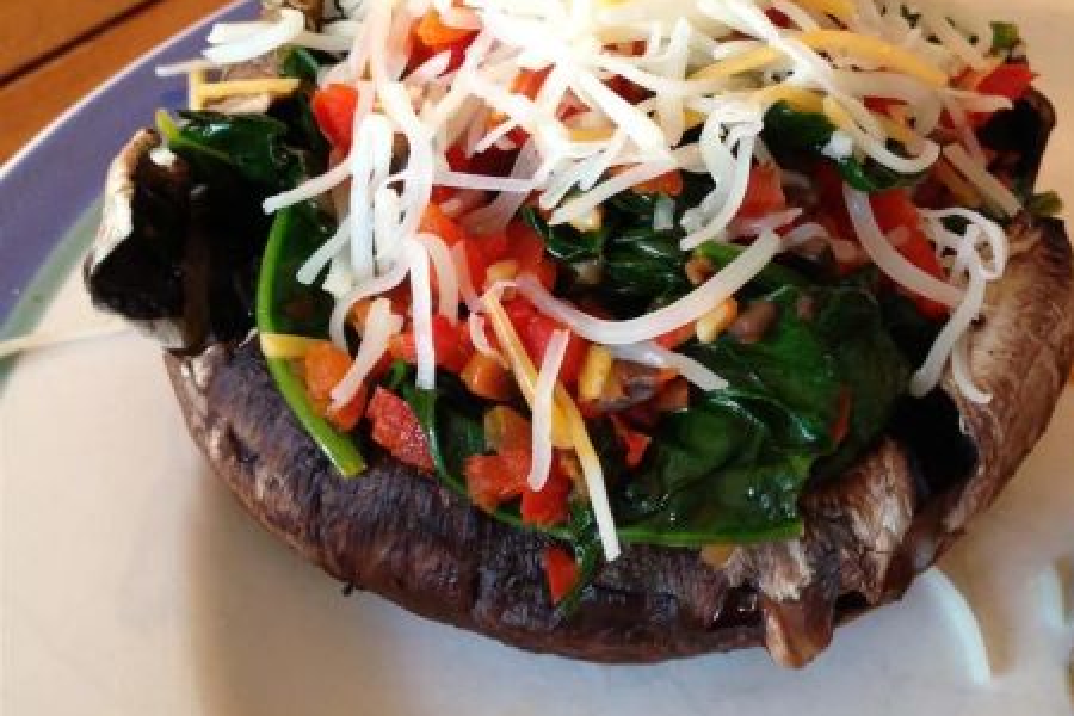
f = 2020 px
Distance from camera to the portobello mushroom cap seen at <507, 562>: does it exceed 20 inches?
no
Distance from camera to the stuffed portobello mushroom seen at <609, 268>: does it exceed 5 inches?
yes
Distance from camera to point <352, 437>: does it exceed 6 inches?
yes
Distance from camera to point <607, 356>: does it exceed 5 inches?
yes
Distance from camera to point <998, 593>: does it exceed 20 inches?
no
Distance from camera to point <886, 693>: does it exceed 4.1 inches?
yes
